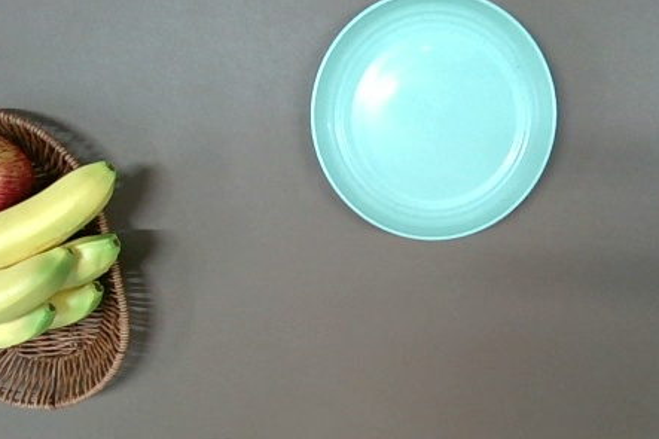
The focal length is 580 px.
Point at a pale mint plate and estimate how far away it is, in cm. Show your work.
Location: (436, 104)
Edges: (311, 113), (555, 113)
Apparent size = 555 − 311 = 244 px
Actual size ≈ 19.8 cm
Depth = focal length × actual size ÷ apparent size = 580 × 19.8 ÷ 244 = 47.1 cm
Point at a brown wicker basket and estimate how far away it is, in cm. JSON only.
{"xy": [60, 368], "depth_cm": 55.9}
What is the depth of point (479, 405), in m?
0.564
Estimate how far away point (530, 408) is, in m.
0.562
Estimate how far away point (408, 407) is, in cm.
56.8
